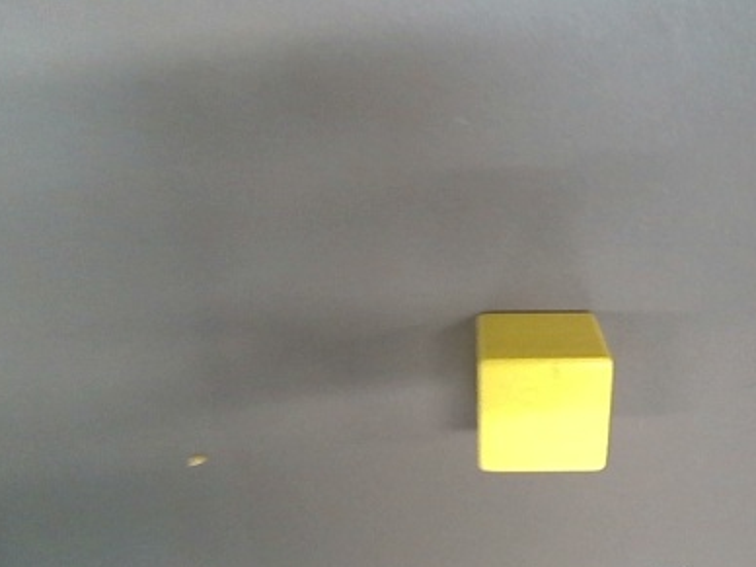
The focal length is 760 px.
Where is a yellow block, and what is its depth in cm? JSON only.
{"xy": [546, 367], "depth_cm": 28.0}
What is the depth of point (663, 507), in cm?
36.0
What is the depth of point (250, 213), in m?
0.307
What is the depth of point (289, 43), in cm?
28.3
